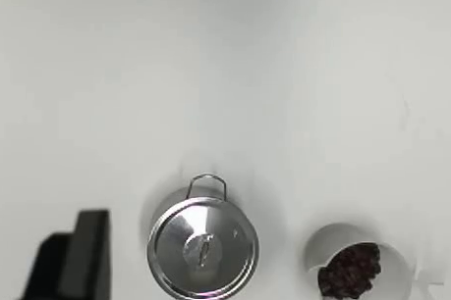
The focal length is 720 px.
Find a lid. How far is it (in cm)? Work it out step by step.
Pixel: (200, 246)
Endpoints: (153, 274), (252, 225)
Size in pixels = sqrt((252 - 153)^2 + (274 - 225)^2) = 110 px
Actual size ≈ 10.0 cm
Depth = focal length * actual size / size in pixels = 720 * 10.0 / 110 = 65.5 cm
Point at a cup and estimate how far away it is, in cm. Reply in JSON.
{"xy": [397, 290], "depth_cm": 65.1}
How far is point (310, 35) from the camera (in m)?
0.691
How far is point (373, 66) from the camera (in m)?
0.698
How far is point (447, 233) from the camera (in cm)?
72.7
